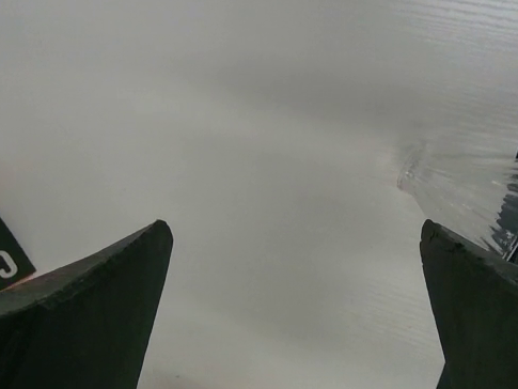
what is distance of the filter @ [488, 198] to the camera
Options: 28.5 cm | 9.6 cm | 19.8 cm | 13.8 cm
-> 28.5 cm
How big is the sideways gap from the hand to the filter @ [488, 198], and which way?
Options: 12.8 cm left | 12.8 cm right
-> 12.8 cm right
